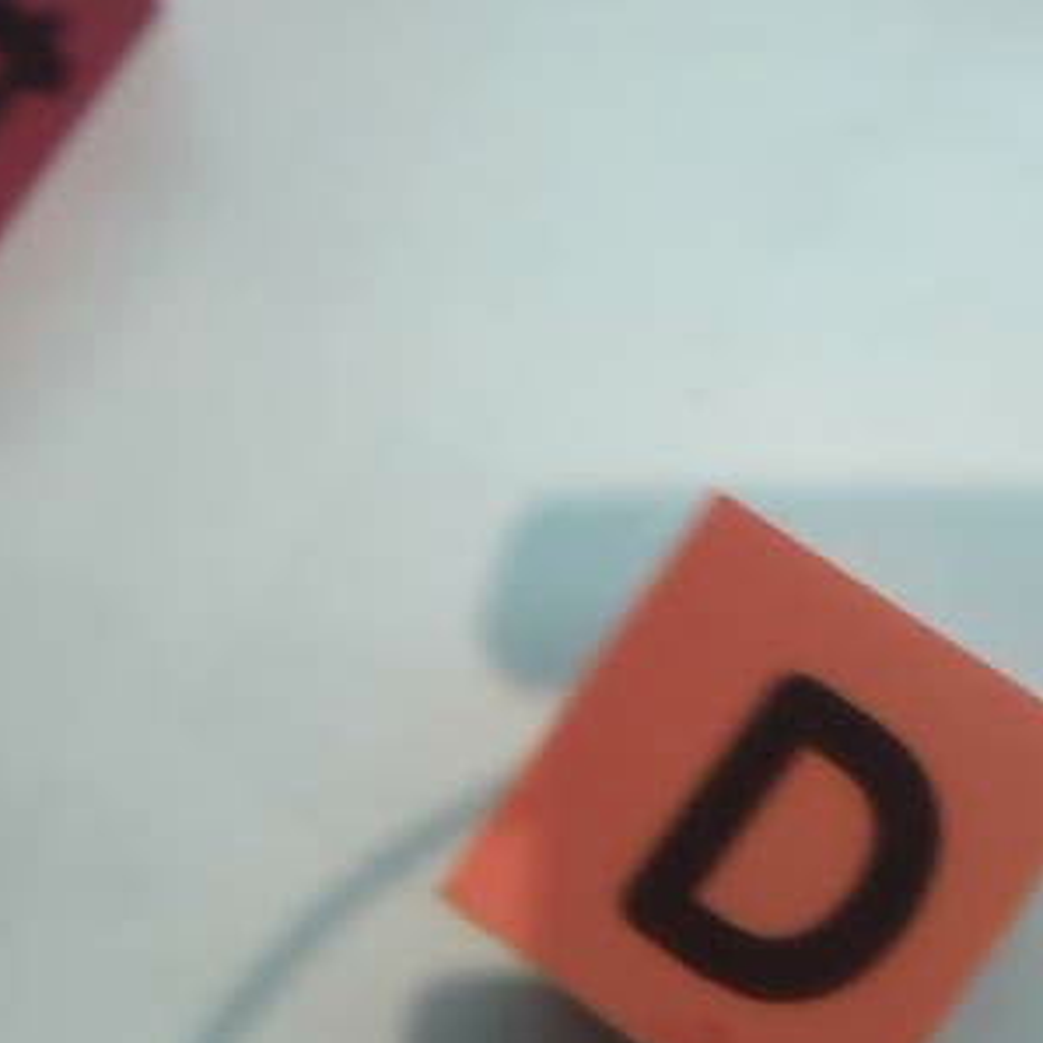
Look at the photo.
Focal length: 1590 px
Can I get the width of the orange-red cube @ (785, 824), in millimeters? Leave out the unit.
49
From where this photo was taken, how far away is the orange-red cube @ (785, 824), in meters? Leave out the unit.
0.161
